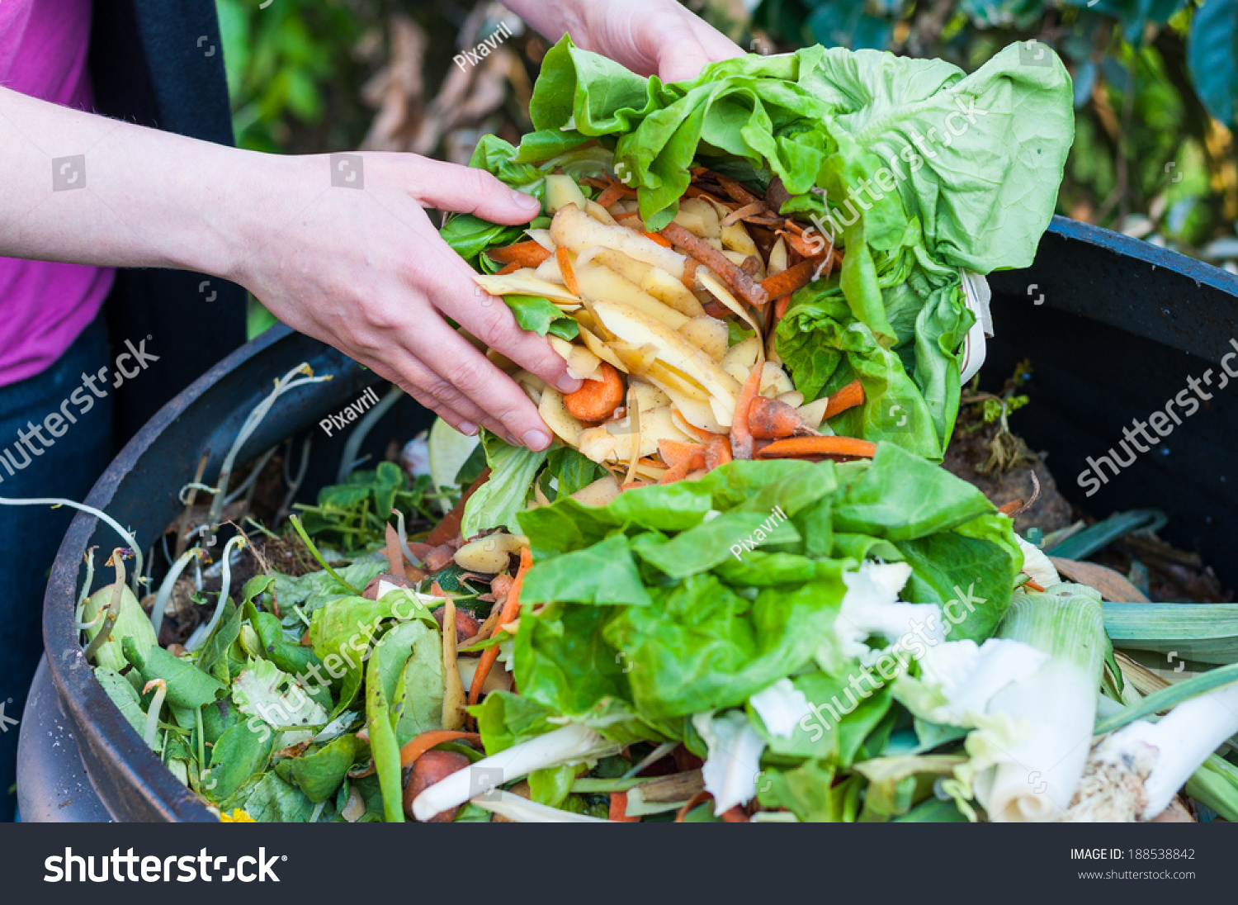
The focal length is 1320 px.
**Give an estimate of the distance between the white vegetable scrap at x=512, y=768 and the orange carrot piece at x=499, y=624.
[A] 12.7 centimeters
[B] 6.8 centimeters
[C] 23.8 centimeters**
B

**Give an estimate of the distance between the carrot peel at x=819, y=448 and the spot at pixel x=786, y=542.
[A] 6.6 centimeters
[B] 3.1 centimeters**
A

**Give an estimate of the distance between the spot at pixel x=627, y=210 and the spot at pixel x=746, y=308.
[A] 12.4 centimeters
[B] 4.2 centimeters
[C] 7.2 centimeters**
C

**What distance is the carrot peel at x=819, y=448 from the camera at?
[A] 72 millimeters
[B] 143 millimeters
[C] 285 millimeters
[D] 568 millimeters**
D

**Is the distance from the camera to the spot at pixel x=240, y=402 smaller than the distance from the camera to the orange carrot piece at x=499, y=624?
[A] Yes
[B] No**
B

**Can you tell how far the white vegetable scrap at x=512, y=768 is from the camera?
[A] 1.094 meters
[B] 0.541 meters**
B

